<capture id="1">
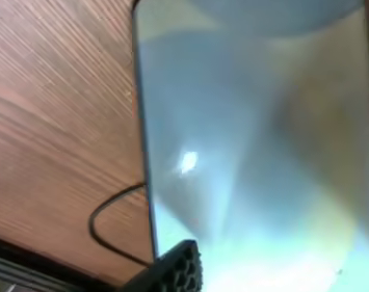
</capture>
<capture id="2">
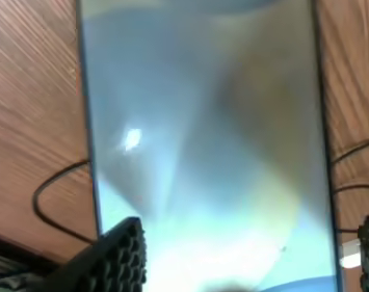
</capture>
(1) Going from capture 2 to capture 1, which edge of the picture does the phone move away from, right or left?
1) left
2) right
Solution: 1) left
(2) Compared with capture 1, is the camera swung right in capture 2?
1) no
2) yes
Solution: 2) yes
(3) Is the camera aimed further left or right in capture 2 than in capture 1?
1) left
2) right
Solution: 2) right
